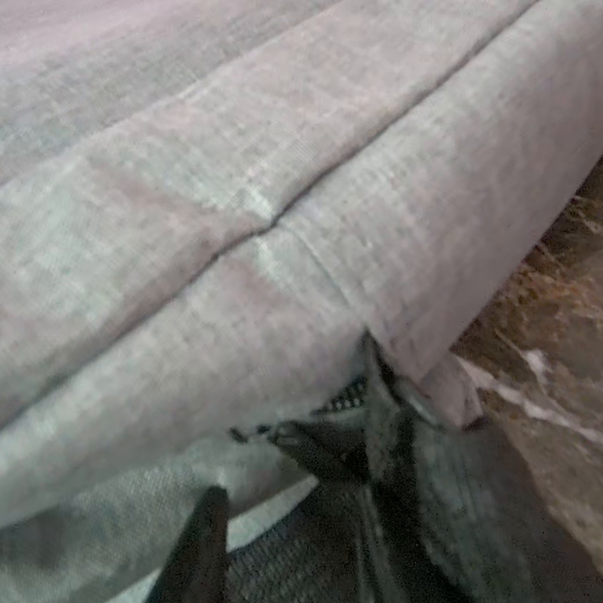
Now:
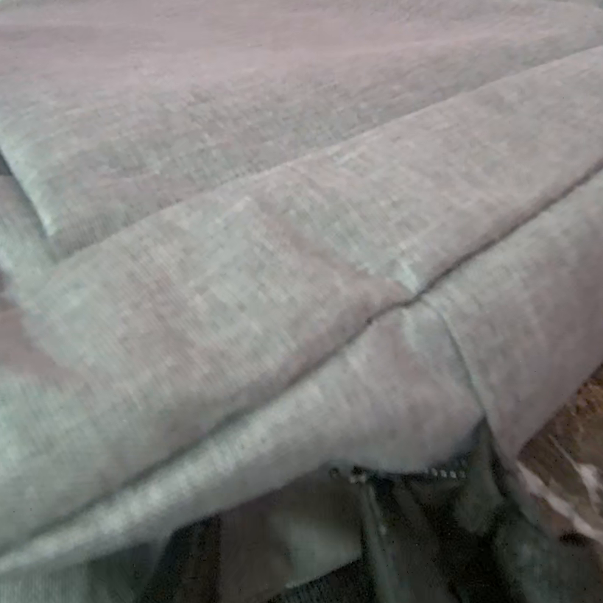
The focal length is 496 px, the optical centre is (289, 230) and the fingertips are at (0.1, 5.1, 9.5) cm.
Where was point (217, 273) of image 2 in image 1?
[44, 241]
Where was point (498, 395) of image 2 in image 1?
[378, 303]
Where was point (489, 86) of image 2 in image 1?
out of view
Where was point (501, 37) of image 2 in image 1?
out of view
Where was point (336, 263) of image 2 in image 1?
[177, 205]
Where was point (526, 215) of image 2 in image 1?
[394, 114]
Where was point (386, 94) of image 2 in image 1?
[256, 21]
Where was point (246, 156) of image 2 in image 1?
[99, 117]
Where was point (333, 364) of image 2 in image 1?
[170, 307]
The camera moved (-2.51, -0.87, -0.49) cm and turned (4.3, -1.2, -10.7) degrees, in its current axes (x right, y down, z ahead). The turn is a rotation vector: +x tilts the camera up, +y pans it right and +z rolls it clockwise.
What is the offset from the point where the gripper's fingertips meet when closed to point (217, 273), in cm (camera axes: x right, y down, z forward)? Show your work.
In image 1: (44, 241)
Lens distortion: small
With the camera's turn undone = (44, 241) rotated by (-4.3, 1.2, 10.7) degrees = (55, 233)
Parallax in x = 55 − 217 = -162 px
Pixels from centre = 55 − 289 = -234 px
Depth = (focal length × move right − pixels from centre × move ahead) ÷ parallax = (496 × (-2.51) − (-234) × (-0.49)) ÷ (-162) = (-1244.96 − 114.66) ÷ (-162) = -1359.62 ÷ (-162) = 8.4 cm
Right of the camera = (x − centre x) × depth ÷ focal length = (217 − 289) × 8.4 ÷ 496 = -1.2 cm
Down from the camera = (y − centre y) × depth ÷ focal length = (273 − 230) × 8.4 ÷ 496 = 0.7 cm
Offset = (right, down, depth) − fingertips = (-1.2, 0.7, 8.4) − (0.1, 5.1, 9.5) = (-1.3, -4.4, -1.1) cm
Between the fingers? no
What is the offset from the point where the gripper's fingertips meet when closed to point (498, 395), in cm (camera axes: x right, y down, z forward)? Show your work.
In image 1: (378, 303)
Lens distortion: small
With the camera's turn undone = (378, 303) rotated by (-4.3, 1.2, 10.7) degrees = (371, 358)
Parallax in x = 371 − 498 = -127 px
Pixels from centre = 371 − 289 = 82 px
Depth = (focal length × move right − pixels from centre × move ahead) ÷ parallax = (496 × (-2.51) − 82 × (-0.49)) ÷ (-127) = (-1244.96 − (-40.18)) ÷ (-127) = -1204.78 ÷ (-127) = 9.5 cm
Right of the camera ≈ 4.0 cm
Down from the camera ≈ 2.9 cm
Offset = (right, down, depth) − fingertips = (4.0, 2.9, 9.5) − (0.1, 5.1, 9.5) = (3.9, -2.2, 0.0) cm
Between the fingers? no
